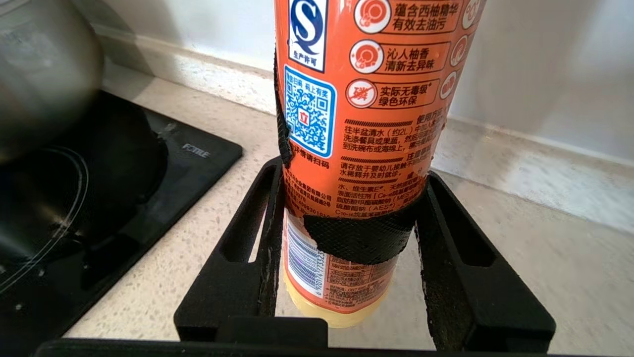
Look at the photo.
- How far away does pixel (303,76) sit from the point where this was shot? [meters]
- approximately 0.084 m
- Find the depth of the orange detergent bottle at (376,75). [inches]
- approximately 3.0 in
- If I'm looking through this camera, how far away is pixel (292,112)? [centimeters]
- approximately 9.4 cm
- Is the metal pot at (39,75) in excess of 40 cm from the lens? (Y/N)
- N
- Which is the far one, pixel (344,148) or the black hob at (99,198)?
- the black hob at (99,198)
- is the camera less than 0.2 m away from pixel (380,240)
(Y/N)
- Y
